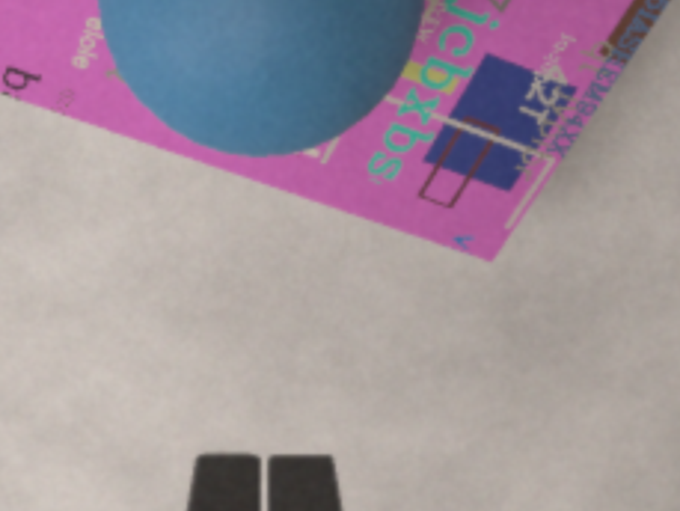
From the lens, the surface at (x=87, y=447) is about 16.2 inches away.
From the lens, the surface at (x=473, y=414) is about 16.1 inches away.
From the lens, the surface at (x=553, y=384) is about 15.8 inches away.
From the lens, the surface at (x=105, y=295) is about 14.6 inches away.
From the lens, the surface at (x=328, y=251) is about 14.4 inches away.
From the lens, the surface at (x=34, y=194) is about 13.7 inches away.
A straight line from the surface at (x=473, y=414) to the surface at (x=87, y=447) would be 5.1 inches long.
